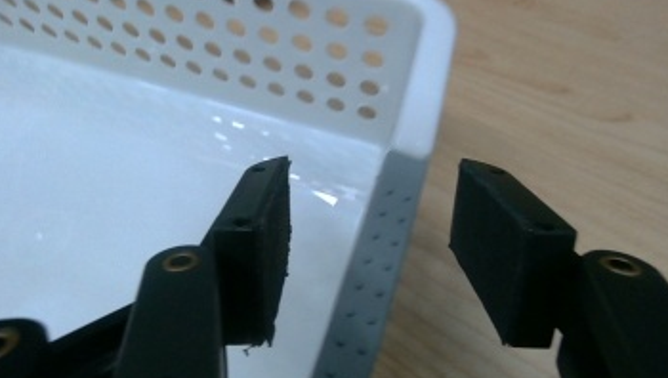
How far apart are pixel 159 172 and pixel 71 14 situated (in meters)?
0.090

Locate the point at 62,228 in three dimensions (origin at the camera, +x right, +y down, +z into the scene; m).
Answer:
(-0.124, 0.018, 0.188)

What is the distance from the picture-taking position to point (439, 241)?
0.181 meters

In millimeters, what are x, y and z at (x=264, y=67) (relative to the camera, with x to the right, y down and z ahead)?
(-32, -56, 189)

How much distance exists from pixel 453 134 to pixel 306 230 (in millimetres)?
90

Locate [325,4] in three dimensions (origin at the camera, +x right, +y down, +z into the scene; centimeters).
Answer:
(-0.3, -6.9, 15.3)

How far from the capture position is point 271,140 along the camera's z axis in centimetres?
20.4

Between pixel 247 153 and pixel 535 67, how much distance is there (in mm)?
167

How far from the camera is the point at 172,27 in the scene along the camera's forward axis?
0.185 metres

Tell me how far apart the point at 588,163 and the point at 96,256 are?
0.232 meters

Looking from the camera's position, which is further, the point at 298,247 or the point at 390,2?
the point at 298,247

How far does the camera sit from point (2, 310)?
17.2 cm

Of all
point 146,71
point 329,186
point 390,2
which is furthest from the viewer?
point 146,71

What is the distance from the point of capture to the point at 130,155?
0.204 m

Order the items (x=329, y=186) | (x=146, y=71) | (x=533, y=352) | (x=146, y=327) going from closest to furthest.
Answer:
(x=146, y=327)
(x=533, y=352)
(x=329, y=186)
(x=146, y=71)

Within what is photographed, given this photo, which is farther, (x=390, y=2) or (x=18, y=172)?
(x=18, y=172)

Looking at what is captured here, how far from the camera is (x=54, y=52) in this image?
0.227 meters

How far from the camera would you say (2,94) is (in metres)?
0.223

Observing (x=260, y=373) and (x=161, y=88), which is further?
(x=161, y=88)

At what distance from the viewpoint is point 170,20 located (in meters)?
0.182

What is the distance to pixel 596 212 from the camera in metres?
0.188

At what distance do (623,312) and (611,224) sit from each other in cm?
15.2
